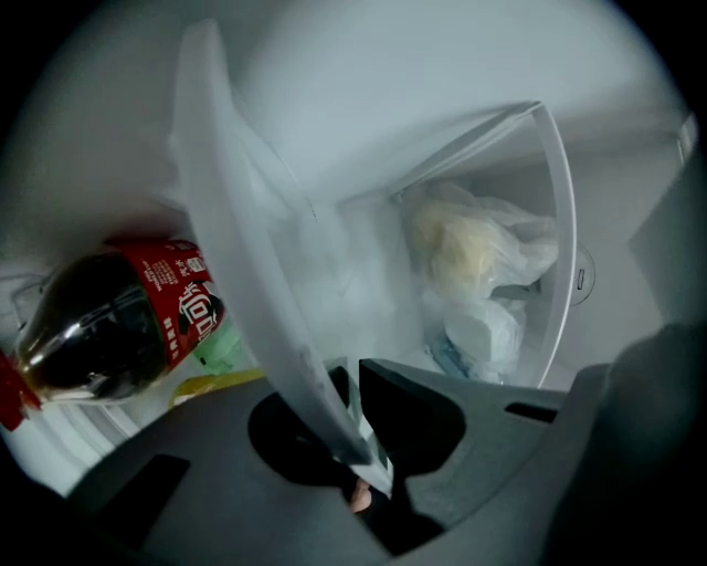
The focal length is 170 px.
Query: From where the camera is, is the surface at (x=394, y=271) the more distant one compared to the surface at (x=304, y=144)? Answer yes or no.
Result: yes
Query: nearer the camera? the surface at (x=460, y=274) or the surface at (x=365, y=336)
Result: the surface at (x=460, y=274)
Query: Find the distance between the surface at (x=295, y=270) and the camera. Report lengths in metres.
Result: 0.310 metres
Query: How far would I have to move to get from the surface at (x=304, y=144) to the surface at (x=394, y=271) in a straight line in metres?
Result: 0.298 metres
Query: Is the surface at (x=317, y=324) farther from the camera than the surface at (x=211, y=322)? Answer yes or no.
Result: yes
Query: Using depth, how far is the surface at (x=365, y=336) from the surface at (x=460, y=274) in metres?
Result: 0.245 metres
